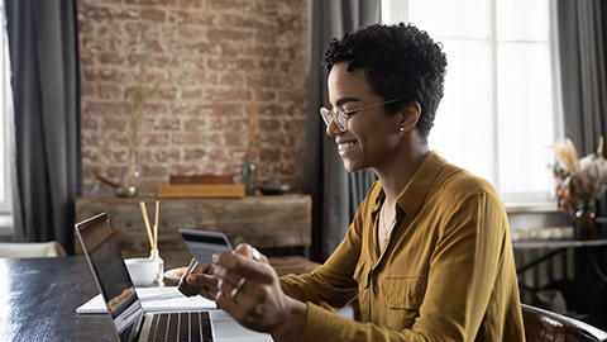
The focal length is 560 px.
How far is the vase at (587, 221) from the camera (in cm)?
368.6
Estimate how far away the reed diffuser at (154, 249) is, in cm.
175.5
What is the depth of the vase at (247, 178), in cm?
332.6
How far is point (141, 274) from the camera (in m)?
1.655
